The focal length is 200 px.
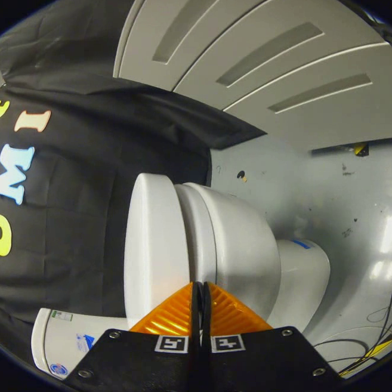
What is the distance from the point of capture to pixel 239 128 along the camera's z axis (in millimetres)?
871

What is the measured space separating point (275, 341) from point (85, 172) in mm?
1093

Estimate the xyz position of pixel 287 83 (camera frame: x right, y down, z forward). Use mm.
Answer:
(128, -188, 213)

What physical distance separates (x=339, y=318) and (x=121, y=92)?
4.445ft

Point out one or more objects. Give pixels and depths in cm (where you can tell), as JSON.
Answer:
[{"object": "grey floor", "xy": [353, 206], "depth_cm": 33.9}, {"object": "tank", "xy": [67, 337]}, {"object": "grey panel", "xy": [270, 62], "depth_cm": 18.4}, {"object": "pedestal", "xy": [303, 278]}, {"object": "bowl", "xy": [240, 248]}, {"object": "lid", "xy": [151, 243]}]

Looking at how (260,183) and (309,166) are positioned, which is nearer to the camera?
(309,166)

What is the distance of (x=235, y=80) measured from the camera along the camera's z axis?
0.251 m

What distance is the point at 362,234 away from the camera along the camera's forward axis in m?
0.302

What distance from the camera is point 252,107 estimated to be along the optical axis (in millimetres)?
312

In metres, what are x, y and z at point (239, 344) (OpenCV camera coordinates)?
(0.018, 0.072, 0.058)

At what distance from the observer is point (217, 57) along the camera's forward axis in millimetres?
204

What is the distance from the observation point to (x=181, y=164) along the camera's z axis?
43.44 inches

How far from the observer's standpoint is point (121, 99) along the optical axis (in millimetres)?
938

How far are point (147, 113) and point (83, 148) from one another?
42.2cm

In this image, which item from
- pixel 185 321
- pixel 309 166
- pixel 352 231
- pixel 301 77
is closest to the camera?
pixel 185 321

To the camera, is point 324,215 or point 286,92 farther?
point 324,215

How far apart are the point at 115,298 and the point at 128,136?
3.401ft

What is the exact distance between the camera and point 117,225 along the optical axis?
3.096 feet
